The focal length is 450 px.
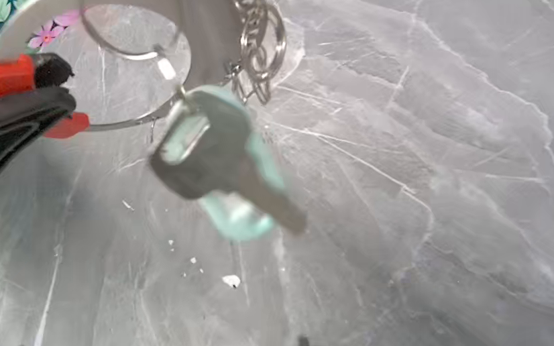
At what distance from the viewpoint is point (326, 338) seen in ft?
1.018

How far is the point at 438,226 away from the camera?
0.337 m

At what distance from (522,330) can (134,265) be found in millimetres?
251

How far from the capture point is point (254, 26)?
0.145 metres

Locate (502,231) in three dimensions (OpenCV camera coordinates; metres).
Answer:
(0.131, 0.030, 0.328)

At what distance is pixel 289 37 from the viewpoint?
47.9 centimetres

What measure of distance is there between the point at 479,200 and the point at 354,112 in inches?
4.33

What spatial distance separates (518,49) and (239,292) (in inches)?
11.02

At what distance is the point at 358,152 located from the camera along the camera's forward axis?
0.381 m

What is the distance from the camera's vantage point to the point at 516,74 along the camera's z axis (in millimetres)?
391

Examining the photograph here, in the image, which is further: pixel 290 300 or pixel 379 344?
pixel 290 300

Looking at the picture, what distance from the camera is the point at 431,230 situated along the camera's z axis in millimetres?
336

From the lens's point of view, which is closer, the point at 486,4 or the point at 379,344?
the point at 379,344

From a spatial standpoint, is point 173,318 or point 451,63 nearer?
point 173,318

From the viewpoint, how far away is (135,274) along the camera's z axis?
0.361 m

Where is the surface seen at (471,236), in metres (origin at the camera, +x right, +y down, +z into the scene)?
(0.115, 0.034, 0.330)

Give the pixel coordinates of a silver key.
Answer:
(223,159)

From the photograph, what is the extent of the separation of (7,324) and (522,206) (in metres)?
0.388
